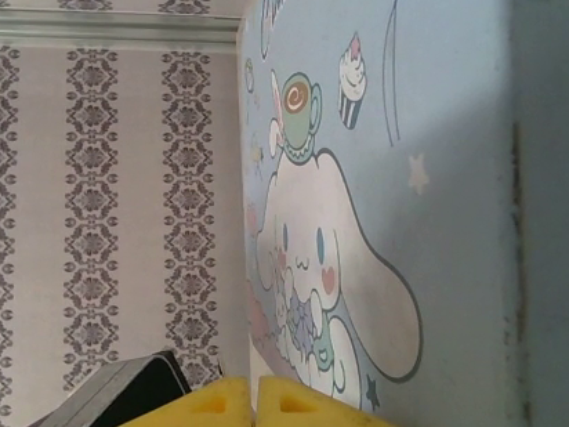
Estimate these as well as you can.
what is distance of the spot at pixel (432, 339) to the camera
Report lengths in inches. 2.9 in
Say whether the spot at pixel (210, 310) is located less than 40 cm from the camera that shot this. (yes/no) no
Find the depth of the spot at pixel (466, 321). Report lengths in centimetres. 6.6 cm
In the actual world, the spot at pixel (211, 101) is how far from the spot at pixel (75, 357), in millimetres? 400 mm
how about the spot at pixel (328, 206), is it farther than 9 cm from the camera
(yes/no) yes
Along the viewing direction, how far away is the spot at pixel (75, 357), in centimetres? 70.0 cm
